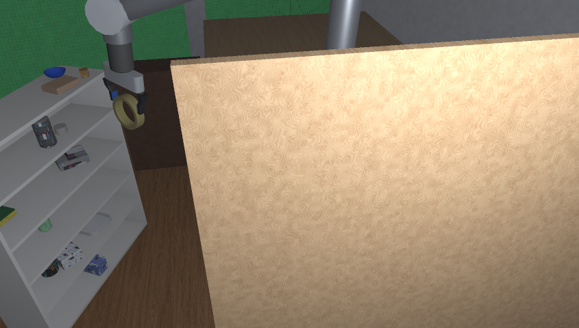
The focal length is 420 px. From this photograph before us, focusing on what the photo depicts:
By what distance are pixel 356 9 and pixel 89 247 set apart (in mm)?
1744

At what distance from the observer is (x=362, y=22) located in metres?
2.485

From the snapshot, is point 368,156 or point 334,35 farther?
point 334,35

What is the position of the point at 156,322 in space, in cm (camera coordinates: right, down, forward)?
(-60.3, 72.1, 191.4)

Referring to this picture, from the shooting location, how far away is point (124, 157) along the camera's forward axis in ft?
7.104

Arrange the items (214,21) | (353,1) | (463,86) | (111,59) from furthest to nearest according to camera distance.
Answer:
(214,21) > (111,59) > (353,1) > (463,86)

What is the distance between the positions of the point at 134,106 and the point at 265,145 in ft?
1.856

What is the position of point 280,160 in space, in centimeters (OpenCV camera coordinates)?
(-1.5, -0.5, 68.9)

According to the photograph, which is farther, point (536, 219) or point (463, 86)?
point (536, 219)

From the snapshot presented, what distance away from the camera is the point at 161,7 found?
0.922m

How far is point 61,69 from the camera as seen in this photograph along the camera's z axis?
6.110ft

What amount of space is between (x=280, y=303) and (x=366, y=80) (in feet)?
1.698

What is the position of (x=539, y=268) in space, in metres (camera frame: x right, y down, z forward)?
(0.596, 0.248, 1.003)

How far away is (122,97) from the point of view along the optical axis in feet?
3.561

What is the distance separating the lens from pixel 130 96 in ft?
3.594

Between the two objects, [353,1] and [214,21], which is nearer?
[353,1]

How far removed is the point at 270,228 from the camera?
0.771 m

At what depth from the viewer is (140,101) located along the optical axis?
105.1 centimetres

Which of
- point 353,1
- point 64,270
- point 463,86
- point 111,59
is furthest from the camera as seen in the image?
point 64,270

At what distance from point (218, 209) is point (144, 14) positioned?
0.506m

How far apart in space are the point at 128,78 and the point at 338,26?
1.713 feet

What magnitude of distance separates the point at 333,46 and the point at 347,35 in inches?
1.49

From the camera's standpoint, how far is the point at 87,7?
0.918 meters
